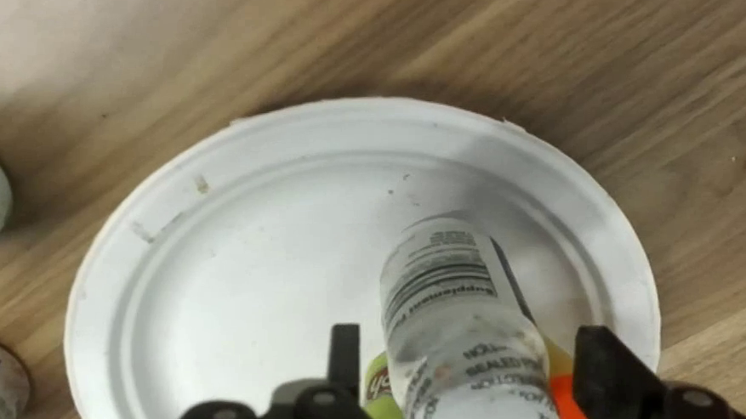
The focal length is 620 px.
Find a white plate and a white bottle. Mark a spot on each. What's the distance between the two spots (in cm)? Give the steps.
White plate: pixel (242, 246), depth ≈ 21.8 cm
White bottle: pixel (461, 336), depth ≈ 16.6 cm
Gap across the image ≈ 7.3 cm
Depth gap = 21.8 - 16.6 = 5.2 cm
Distance = √(gap across the image² + depth gap²) = √(7.3² + 5.2²) = 9.0 cm
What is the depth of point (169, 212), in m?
0.194
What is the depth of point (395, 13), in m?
0.186
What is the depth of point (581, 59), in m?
0.194
